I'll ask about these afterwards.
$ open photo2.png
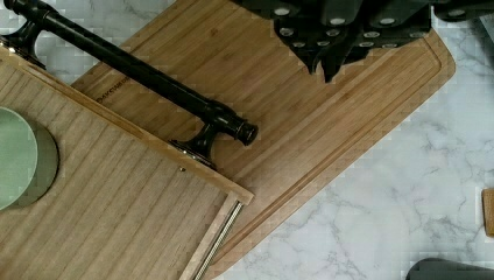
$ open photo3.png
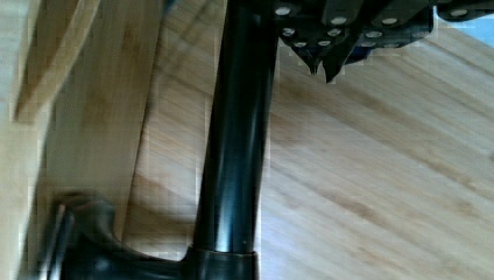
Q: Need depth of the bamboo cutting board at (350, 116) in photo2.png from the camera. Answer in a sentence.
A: The estimated depth of the bamboo cutting board at (350, 116) in photo2.png from the camera is 0.432 metres.
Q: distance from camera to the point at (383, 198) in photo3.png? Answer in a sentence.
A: The distance between the camera and the point at (383, 198) in photo3.png comes out to 0.202 metres.
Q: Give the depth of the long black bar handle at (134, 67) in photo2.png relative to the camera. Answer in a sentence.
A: The long black bar handle at (134, 67) in photo2.png has a depth from the camera of 0.370 metres.
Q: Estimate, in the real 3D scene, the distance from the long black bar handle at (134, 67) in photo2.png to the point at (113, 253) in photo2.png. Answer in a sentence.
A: From the long black bar handle at (134, 67) in photo2.png to the point at (113, 253) in photo2.png it is 0.203 metres.
